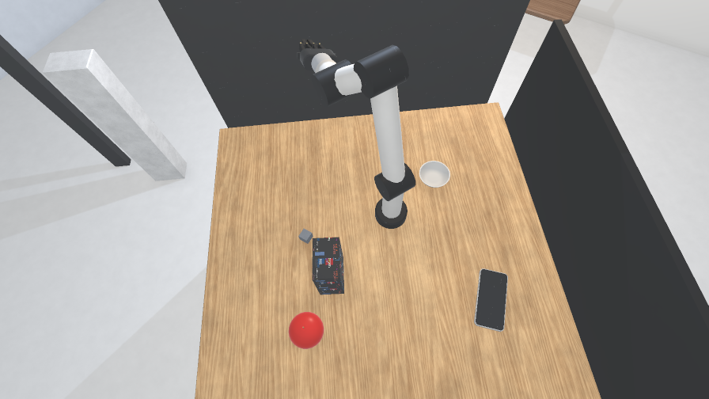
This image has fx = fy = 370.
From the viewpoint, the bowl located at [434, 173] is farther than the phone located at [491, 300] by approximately 17.5 centimeters.
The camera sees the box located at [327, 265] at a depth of 83.3 centimeters.
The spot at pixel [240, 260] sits 100.8 centimeters from the camera.
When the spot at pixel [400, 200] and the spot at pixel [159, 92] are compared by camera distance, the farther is the spot at pixel [159, 92].
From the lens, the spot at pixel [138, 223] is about 193.3 centimeters away.
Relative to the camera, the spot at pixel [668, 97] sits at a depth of 217.9 centimeters.
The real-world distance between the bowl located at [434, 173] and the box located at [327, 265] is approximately 46.2 centimeters.
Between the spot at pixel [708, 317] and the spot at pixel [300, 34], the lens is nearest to the spot at pixel [708, 317].
